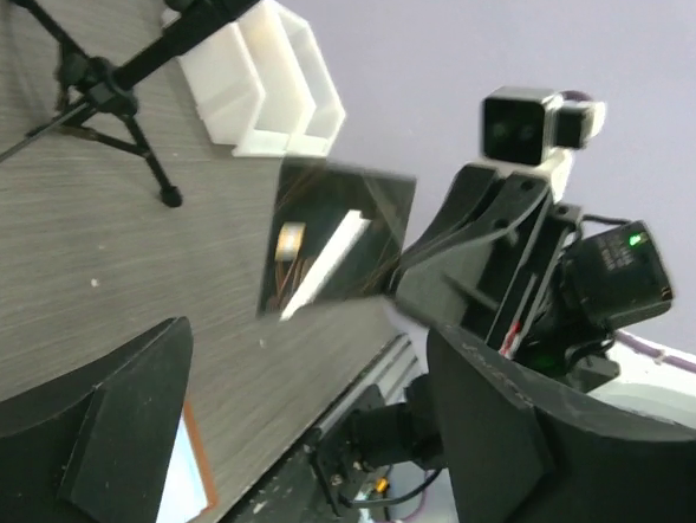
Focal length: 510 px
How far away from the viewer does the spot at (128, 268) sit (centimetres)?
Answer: Approximately 36.6 centimetres
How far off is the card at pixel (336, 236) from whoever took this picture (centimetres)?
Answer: Approximately 20.0 centimetres
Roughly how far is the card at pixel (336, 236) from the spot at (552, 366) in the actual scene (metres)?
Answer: Approximately 0.246 metres
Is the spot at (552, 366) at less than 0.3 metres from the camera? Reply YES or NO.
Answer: NO
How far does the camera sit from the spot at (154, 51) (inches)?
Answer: Approximately 11.9 inches
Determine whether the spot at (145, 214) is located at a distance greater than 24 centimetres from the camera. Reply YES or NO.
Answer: YES
